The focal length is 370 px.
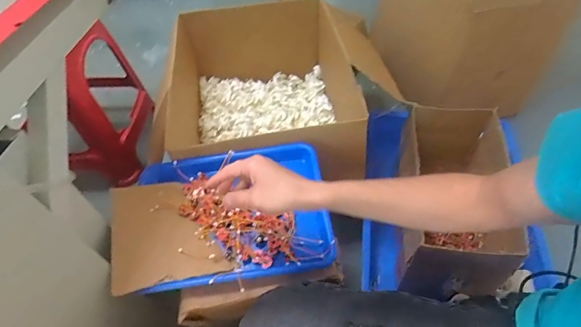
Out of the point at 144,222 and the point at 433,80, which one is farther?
the point at 433,80

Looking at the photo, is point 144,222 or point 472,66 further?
point 472,66

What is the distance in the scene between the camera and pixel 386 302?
1.468ft

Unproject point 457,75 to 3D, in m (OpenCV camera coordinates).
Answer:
(0.617, -0.325, 1.336)

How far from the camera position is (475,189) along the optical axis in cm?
43.2

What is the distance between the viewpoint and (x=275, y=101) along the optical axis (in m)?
1.16

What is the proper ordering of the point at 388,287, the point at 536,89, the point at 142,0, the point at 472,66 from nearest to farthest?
1. the point at 388,287
2. the point at 472,66
3. the point at 536,89
4. the point at 142,0

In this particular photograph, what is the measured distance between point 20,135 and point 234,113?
68.0 cm

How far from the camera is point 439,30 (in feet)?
3.77

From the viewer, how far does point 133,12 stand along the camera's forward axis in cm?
183.0

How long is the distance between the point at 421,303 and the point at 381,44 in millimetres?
1170

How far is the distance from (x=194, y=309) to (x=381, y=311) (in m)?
0.30

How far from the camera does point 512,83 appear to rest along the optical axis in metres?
1.39

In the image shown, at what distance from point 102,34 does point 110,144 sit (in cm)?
30.8

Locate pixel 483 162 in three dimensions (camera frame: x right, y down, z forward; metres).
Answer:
(0.538, -0.003, 1.002)

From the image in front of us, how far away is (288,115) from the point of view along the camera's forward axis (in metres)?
1.14

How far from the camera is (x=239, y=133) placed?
1014mm

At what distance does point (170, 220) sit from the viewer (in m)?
0.64

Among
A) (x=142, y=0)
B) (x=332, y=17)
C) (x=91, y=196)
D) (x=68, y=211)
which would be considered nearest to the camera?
(x=68, y=211)

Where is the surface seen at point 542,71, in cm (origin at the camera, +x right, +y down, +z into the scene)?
(98.0, -35.6, 139.5)

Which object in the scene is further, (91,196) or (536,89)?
(536,89)

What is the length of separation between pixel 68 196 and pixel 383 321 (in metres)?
0.43

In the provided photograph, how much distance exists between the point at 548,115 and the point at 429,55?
0.72m
